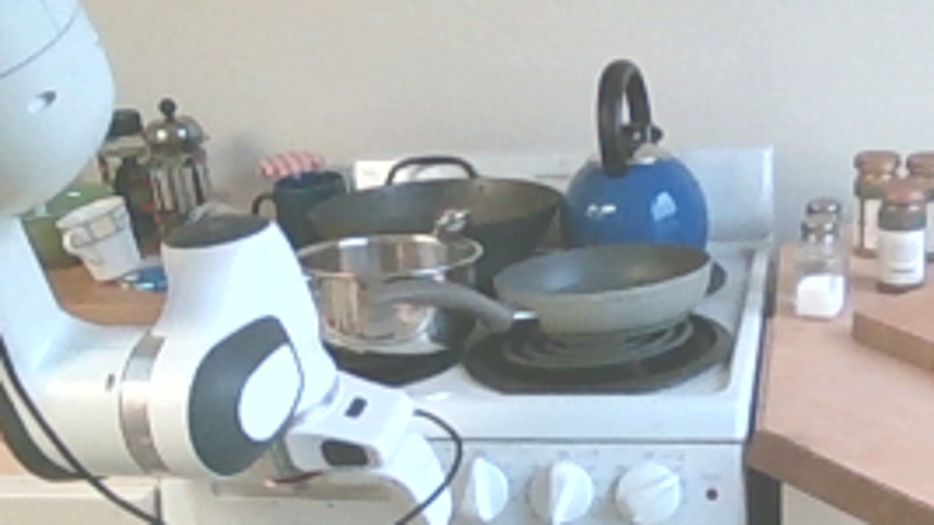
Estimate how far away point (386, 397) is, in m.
0.954
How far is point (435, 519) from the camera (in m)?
0.962
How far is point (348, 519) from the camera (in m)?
0.981
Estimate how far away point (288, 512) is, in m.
0.994
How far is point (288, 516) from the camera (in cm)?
99.6
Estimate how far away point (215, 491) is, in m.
1.003
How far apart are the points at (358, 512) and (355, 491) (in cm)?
1.7
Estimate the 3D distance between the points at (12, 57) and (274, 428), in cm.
28.4
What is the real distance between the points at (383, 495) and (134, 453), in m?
0.193
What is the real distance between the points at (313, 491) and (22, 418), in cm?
21.5
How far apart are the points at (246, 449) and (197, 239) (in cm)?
13.8
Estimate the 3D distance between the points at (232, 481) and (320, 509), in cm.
7.0
